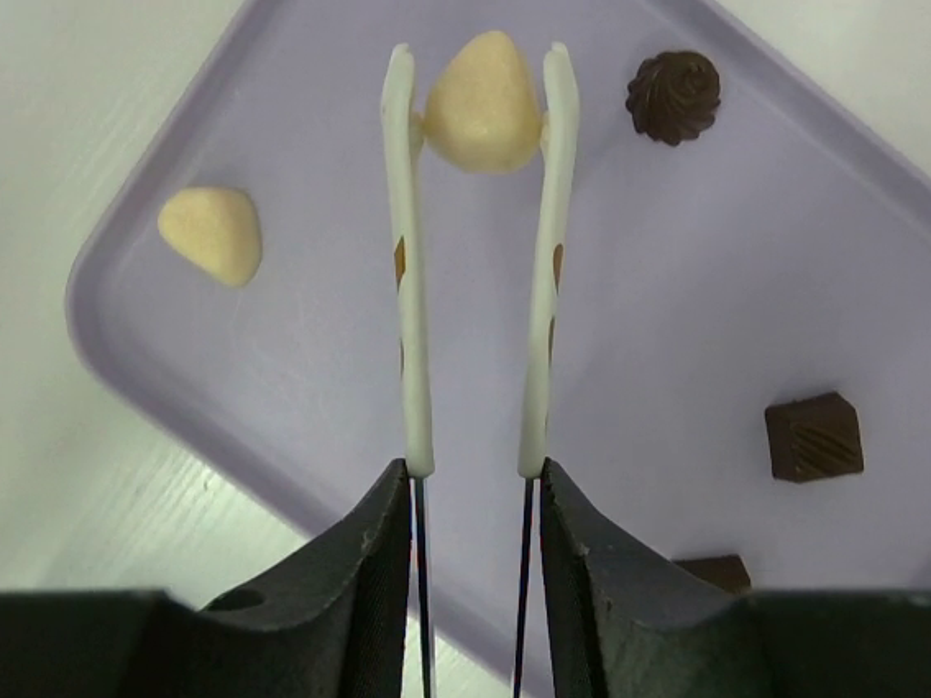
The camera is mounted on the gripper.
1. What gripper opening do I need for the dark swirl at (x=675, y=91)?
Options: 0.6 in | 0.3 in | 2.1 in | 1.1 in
1.1 in
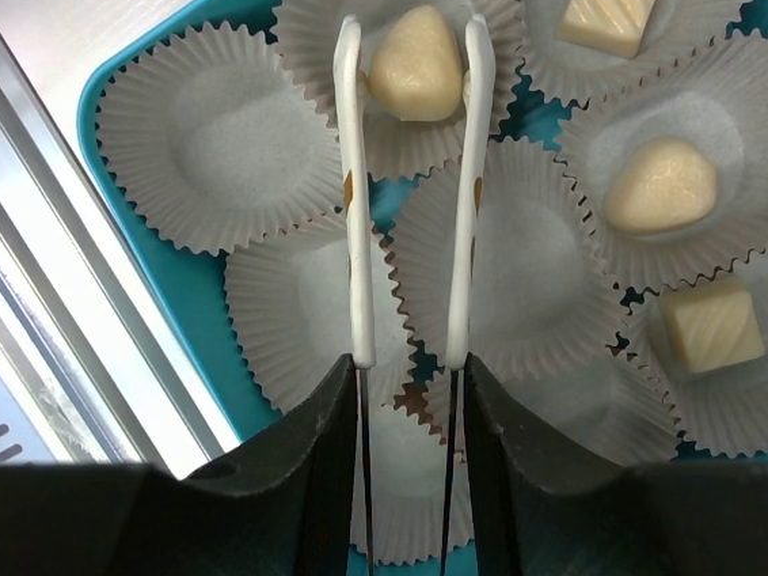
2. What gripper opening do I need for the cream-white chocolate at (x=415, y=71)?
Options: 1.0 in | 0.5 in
1.0 in
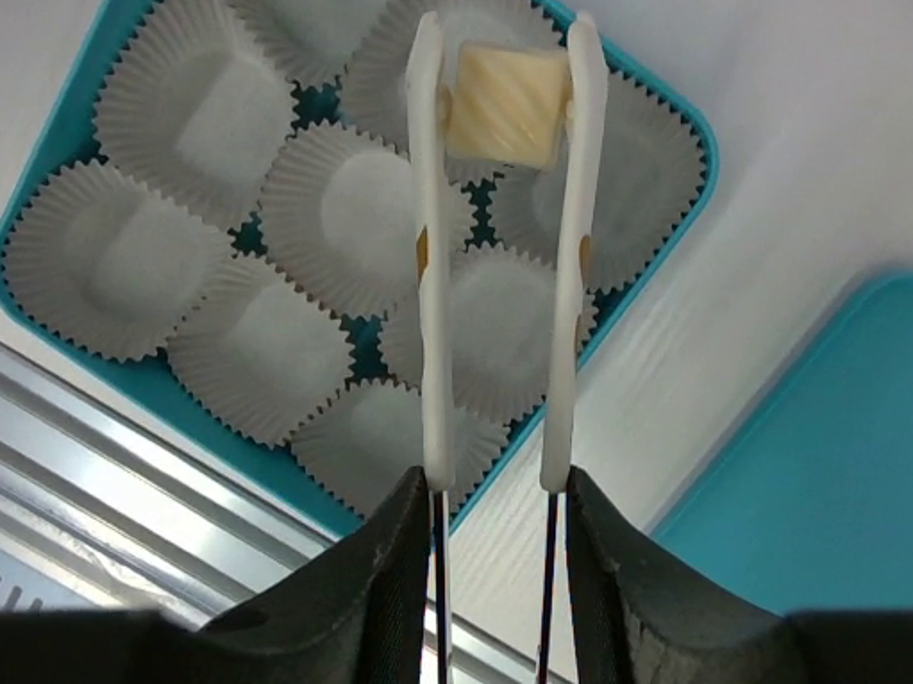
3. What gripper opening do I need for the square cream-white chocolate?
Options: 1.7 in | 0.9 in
0.9 in
